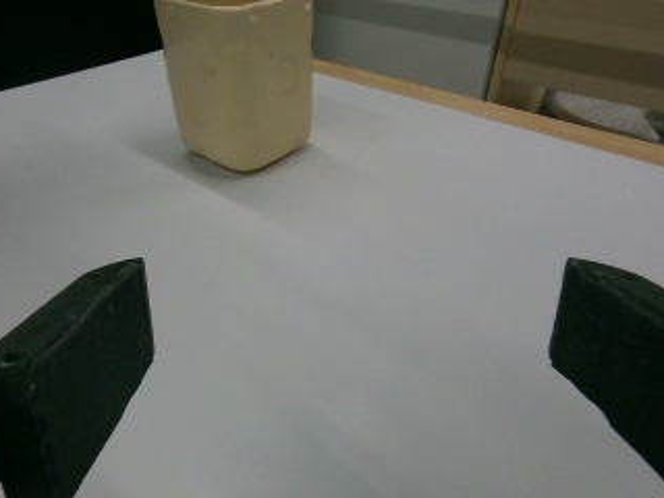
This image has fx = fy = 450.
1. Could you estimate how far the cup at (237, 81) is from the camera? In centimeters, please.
~27.5 centimeters
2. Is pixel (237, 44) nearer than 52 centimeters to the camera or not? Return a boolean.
true
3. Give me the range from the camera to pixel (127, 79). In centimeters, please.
~48.0 centimeters
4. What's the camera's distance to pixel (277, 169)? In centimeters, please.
~32.8 centimeters
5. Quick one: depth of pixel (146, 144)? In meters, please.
~0.357 meters
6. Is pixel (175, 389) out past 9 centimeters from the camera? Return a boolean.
true
